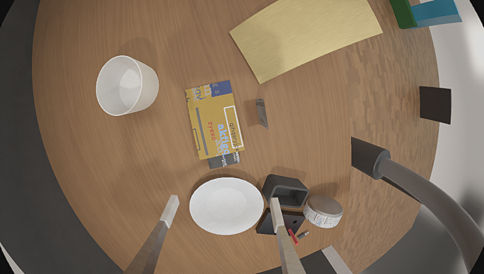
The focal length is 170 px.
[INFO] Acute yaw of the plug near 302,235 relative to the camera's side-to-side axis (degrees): 33
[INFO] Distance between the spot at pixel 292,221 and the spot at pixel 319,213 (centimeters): 8.0
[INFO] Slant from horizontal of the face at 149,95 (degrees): 89
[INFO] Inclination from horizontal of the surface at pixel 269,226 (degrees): 0
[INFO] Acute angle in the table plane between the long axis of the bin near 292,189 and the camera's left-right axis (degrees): 17
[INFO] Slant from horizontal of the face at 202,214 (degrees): 31
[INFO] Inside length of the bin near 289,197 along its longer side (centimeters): 6.7
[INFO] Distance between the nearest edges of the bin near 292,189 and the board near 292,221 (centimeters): 3.4
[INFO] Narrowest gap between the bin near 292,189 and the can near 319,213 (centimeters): 1.9
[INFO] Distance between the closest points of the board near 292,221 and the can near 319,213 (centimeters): 1.5
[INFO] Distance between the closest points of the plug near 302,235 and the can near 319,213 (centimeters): 7.7
